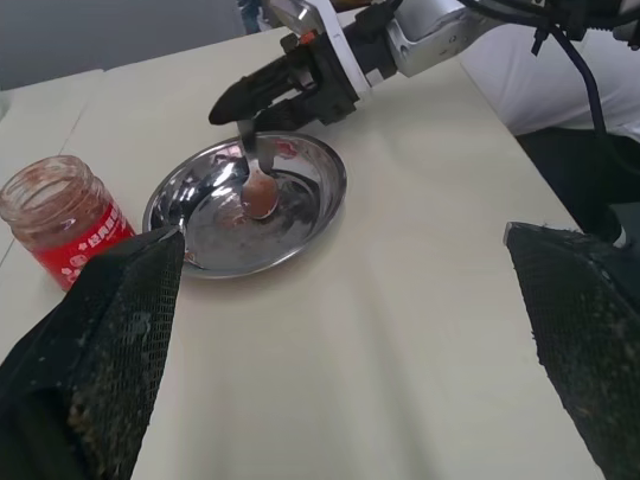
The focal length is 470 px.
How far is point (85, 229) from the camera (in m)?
0.273
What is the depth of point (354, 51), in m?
0.323
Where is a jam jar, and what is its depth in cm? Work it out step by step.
Location: (62, 213)
Opposite edges: (24, 246), (101, 181)
Apparent size = √((101 - 24)² + (246 - 181)²) = 101 px
Actual size ≈ 5.6 cm
Distance = focal length × actual size / apparent size = 470 × 5.6 / 101 = 26.1 cm
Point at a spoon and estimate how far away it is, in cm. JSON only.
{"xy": [258, 196], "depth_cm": 32.8}
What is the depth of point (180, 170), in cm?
34.5
